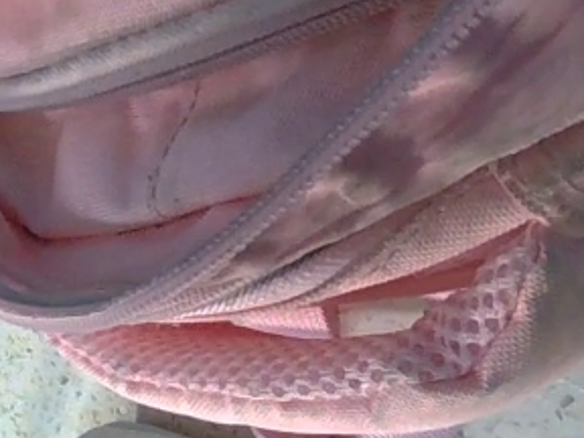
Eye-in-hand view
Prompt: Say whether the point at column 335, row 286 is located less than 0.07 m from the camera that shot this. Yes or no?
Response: no

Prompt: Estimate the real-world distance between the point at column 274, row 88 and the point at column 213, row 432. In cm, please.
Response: 13.2 cm

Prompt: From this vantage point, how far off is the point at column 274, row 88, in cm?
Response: 13.4 cm

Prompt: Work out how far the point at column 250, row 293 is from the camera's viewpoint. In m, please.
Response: 0.124 m

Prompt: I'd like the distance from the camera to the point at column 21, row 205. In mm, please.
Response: 172 mm

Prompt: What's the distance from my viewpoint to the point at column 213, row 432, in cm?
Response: 23.4 cm

